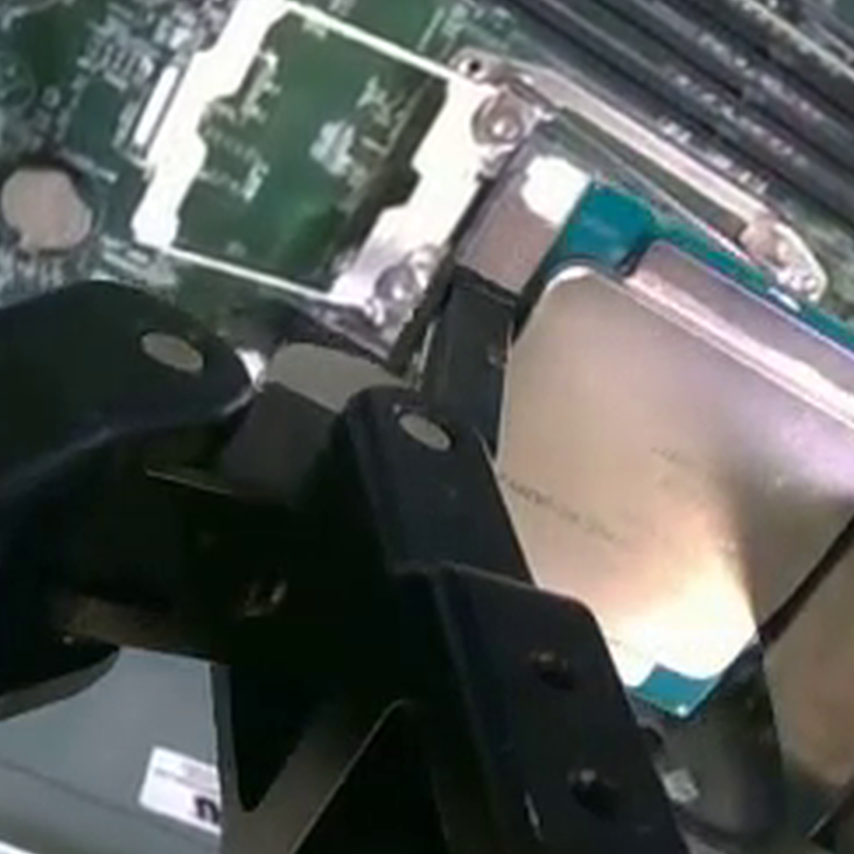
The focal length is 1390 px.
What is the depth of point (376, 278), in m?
0.32
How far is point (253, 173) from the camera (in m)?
0.32
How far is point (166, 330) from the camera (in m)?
0.11
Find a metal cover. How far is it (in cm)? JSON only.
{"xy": [680, 484], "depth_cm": 14.5}
